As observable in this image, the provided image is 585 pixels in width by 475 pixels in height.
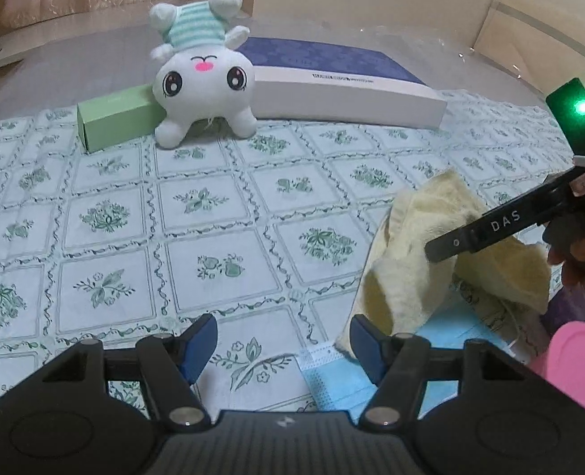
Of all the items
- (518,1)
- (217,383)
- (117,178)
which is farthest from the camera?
(518,1)

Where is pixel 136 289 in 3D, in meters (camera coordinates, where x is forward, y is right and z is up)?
(0.239, -0.121, -0.041)

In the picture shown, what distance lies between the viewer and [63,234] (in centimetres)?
25.9

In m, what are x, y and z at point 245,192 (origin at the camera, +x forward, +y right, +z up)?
(0.336, -0.047, 0.045)

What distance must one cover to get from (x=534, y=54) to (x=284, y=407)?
5.819 ft

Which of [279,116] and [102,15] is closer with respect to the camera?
[279,116]

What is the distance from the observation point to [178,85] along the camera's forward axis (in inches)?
12.87

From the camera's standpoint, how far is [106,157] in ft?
1.13

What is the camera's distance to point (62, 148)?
0.35 m

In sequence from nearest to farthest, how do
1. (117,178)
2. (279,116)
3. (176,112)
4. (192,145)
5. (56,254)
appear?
(56,254) → (117,178) → (176,112) → (192,145) → (279,116)

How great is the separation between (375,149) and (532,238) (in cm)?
24.9

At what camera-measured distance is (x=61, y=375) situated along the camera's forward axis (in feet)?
0.22

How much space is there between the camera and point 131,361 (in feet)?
0.27

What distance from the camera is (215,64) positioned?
331 millimetres

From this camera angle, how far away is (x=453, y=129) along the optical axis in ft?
1.73

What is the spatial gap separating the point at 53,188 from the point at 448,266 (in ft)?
1.31

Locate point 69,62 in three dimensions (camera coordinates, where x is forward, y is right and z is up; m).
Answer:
(0.560, -0.509, 0.404)

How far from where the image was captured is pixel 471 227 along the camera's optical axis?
21.2 centimetres

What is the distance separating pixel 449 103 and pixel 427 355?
0.70 meters

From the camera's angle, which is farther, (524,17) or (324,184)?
(524,17)

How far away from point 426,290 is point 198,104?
30.0cm

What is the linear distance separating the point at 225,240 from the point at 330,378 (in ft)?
0.48
